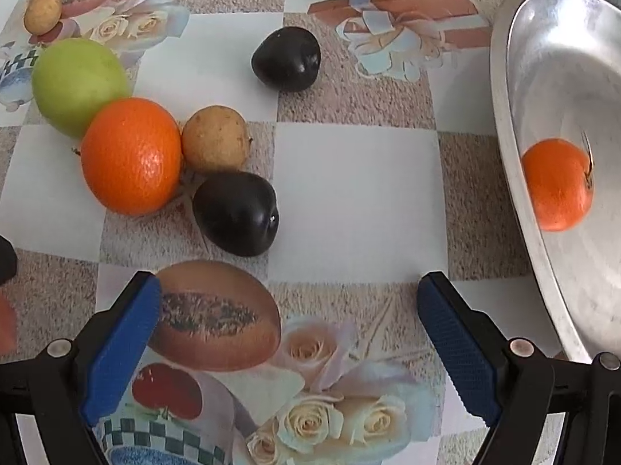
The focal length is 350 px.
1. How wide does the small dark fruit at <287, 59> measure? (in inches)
1.0 in
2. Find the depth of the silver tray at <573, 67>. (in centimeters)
14.6 cm
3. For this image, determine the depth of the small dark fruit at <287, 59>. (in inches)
4.9 in
